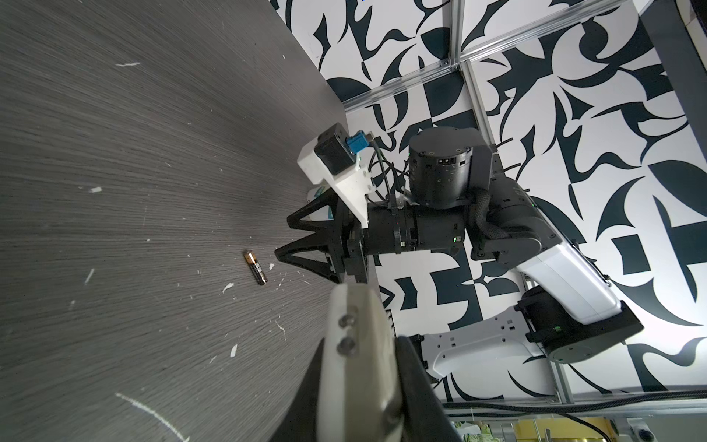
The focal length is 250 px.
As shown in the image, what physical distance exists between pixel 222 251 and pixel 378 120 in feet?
2.582

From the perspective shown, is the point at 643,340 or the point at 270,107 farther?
the point at 643,340

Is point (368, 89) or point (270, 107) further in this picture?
point (368, 89)

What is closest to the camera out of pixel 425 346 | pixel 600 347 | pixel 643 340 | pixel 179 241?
pixel 179 241

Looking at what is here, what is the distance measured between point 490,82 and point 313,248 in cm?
87.6

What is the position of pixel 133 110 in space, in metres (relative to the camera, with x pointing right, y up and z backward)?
(-0.200, 0.082, -0.215)

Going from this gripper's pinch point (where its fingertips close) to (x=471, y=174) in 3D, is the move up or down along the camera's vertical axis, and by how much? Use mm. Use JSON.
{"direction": "up", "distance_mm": 82}

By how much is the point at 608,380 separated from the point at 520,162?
0.605 meters

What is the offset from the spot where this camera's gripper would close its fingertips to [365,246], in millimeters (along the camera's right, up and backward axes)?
(5, 15, -175)

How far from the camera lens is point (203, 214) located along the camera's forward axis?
258 mm

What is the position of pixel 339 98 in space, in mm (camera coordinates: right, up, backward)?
(-85, 399, -929)

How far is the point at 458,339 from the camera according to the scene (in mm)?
455

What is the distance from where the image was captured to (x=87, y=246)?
0.168m

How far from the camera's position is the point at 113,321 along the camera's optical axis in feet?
0.565

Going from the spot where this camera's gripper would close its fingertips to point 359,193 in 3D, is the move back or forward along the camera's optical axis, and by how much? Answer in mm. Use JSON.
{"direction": "forward", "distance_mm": 148}

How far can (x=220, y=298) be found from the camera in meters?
0.254

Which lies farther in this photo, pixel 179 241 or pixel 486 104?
pixel 486 104

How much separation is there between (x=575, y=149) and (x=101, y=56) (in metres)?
1.011

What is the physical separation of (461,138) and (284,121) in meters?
0.358

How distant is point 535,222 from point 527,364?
0.722 m

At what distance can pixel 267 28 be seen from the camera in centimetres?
48.7

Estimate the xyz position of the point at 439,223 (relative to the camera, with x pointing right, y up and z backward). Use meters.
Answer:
(0.080, -0.012, -0.256)

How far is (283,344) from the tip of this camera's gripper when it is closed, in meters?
0.280

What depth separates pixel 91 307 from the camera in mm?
164

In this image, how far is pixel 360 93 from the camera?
0.935 meters

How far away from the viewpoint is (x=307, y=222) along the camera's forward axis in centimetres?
32.6

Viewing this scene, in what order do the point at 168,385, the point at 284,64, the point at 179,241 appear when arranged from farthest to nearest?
the point at 284,64 → the point at 179,241 → the point at 168,385
